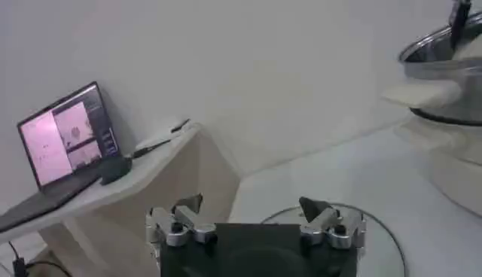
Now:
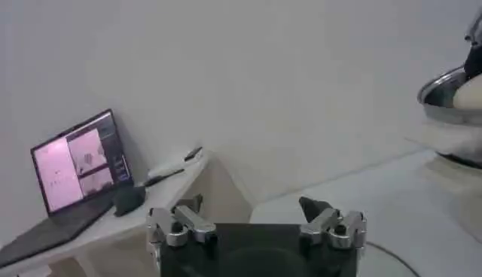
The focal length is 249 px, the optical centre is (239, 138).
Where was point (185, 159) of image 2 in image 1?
[172, 131]
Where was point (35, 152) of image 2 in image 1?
[22, 126]
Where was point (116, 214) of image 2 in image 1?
[102, 183]
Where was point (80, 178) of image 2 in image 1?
[68, 151]
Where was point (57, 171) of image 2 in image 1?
[45, 146]
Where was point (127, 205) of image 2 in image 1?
[113, 174]
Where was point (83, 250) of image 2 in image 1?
[71, 215]
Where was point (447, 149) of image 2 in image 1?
[419, 104]
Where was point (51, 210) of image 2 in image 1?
[41, 184]
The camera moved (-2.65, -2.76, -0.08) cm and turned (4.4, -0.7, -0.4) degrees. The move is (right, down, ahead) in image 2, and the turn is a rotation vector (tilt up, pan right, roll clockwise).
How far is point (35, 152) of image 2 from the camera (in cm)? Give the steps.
Same point in image 1: (22, 126)
Lens distortion: small
Corrected for the turn = (22, 126) rotated by (-4.4, 0.7, 0.4) degrees = (28, 144)
Shift in y = 144 - 152 = -8 px, too small to triangulate
Depth by eye ~ 85.4 cm
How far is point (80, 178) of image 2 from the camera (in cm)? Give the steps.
Same point in image 1: (68, 151)
Lens distortion: small
Corrected for the turn = (68, 151) rotated by (-4.4, 0.7, 0.4) degrees = (71, 169)
Shift in x = 71 - 80 = -9 px, too small to triangulate
Depth by eye ~ 78.8 cm
